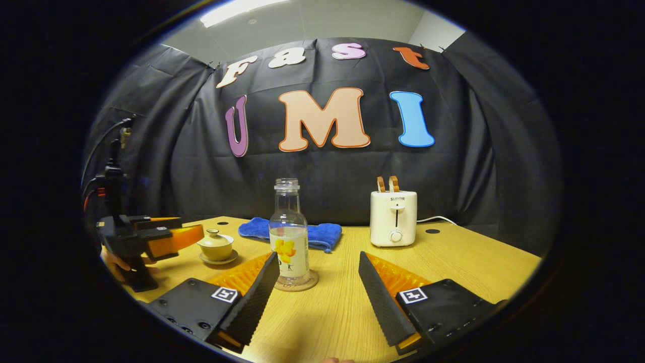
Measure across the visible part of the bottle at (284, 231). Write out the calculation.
Real size ≈ 6.4 cm
Opposite edges: (269, 232), (307, 231)
Size in the image = √((307 - 269)² + (232 - 231)²) = 38 px
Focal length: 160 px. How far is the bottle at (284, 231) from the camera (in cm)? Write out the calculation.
Depth = focal length × real size / size in the image = 160 × 6.4 / 38 = 26.9 cm
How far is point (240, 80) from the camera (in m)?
0.77
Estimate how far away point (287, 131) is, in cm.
71.1
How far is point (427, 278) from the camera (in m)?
0.23
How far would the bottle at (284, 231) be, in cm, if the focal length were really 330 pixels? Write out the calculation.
Depth = focal length × real size / size in the image = 330 × 6.4 / 38 = 55.6 cm
